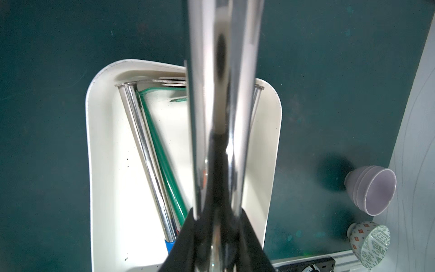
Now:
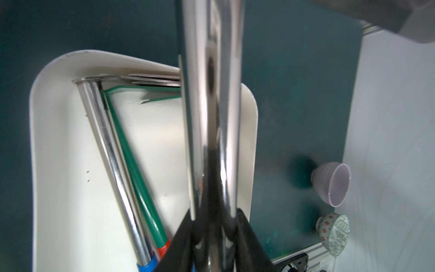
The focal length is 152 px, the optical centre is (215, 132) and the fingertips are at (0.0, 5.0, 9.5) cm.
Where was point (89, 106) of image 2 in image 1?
[127, 105]
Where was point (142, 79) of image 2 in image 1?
[170, 82]
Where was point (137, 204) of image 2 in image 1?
[165, 190]
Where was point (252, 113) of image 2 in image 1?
[276, 112]
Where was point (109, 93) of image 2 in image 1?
[143, 93]
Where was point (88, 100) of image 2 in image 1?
[126, 101]
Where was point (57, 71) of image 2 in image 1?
[104, 78]
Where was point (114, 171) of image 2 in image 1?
[147, 161]
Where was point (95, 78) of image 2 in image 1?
[132, 83]
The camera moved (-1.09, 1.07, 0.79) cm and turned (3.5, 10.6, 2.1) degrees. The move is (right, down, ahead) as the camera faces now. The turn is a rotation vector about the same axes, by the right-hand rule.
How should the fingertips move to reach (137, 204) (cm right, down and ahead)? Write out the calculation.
Match in image 1: (165, 190)
Lens distortion: small
Without the rotation = (165, 190) rotated by (-3.5, -10.6, -2.1) degrees = (132, 209)
Disparity in x = 132 - 137 = -5 px, too small to triangulate
Depth by eye ≈ 20.6 cm
Right of the camera ≈ -10.6 cm
Down from the camera ≈ 9.1 cm
From the fingertips = (right, down, depth) - fingertips = (-10.6, 9.1, 20.6) - (0.0, 5.0, 9.5) = (-10.6, 4.1, 11.1) cm
Between the fingers? no
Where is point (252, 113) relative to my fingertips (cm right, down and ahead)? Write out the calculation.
Match in image 1: (276, 112)
Lens distortion: small
Without the rotation = (276, 112) rotated by (-3.5, -10.6, -2.1) degrees = (244, 121)
Disparity in x = 244 - 252 = -8 px, too small to triangulate
Depth by eye ≈ 23.3 cm
Right of the camera ≈ 5.6 cm
Down from the camera ≈ -2.7 cm
From the fingertips = (right, down, depth) - fingertips = (5.6, -2.7, 23.3) - (0.0, 5.0, 9.5) = (5.6, -7.7, 13.8) cm
Between the fingers? no
